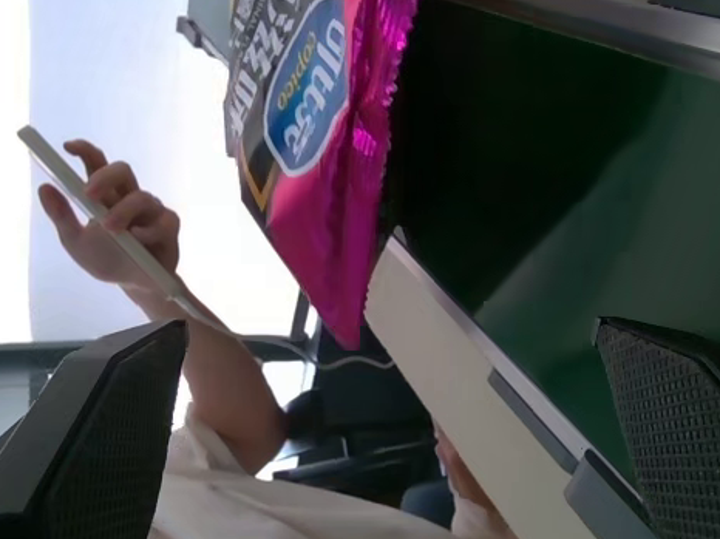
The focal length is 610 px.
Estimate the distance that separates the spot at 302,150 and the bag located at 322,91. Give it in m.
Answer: Looks like 0.018 m.
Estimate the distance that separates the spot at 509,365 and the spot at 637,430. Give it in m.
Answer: Looks like 0.071 m.
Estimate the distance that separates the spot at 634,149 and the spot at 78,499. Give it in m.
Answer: Looks like 0.116 m.
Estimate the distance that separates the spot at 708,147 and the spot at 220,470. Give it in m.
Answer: Looks like 0.675 m.
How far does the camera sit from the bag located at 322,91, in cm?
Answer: 15.6 cm or so.
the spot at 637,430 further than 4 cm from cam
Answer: Yes.
